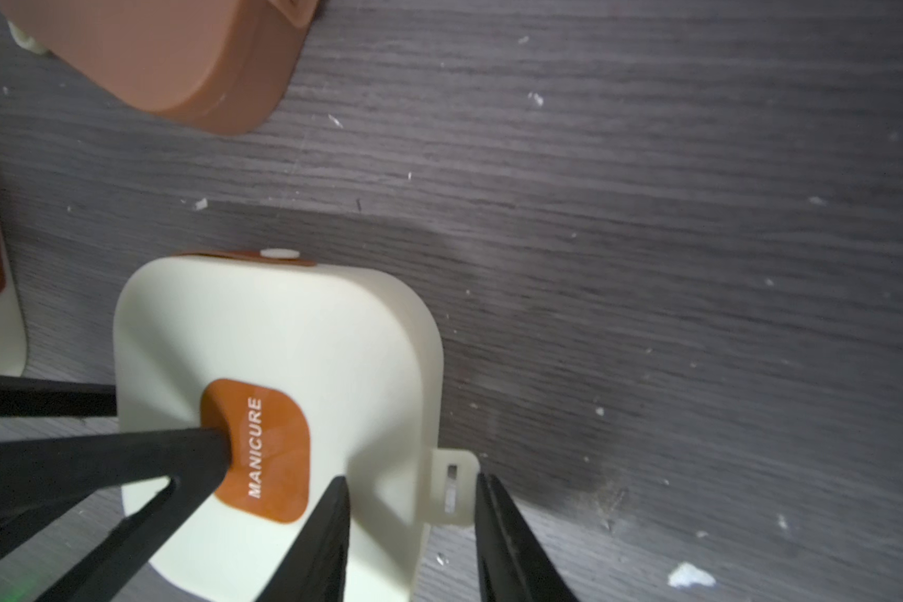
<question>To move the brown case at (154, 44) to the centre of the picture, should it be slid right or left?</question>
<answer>right</answer>
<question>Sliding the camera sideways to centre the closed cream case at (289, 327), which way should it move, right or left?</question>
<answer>left</answer>
